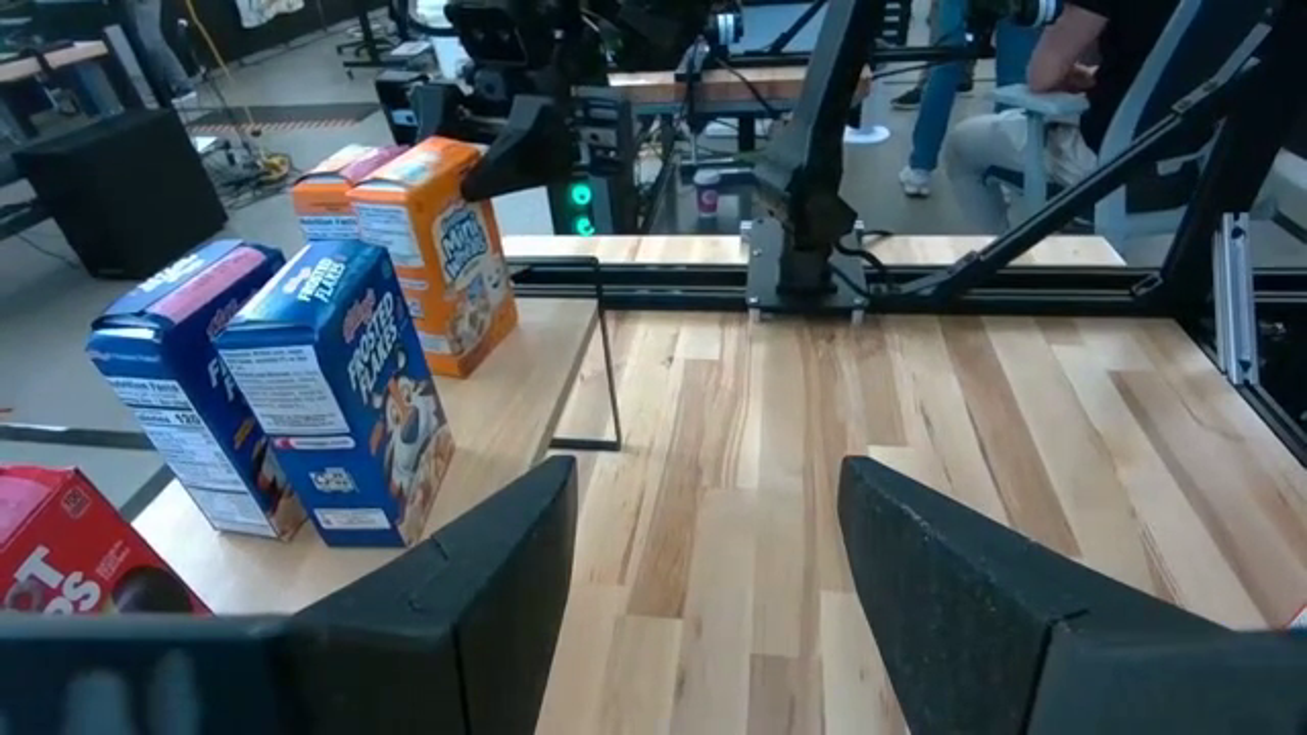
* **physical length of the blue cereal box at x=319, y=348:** 0.13 m.
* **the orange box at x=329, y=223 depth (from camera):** 0.37 m.
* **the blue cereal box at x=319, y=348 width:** 0.08 m.
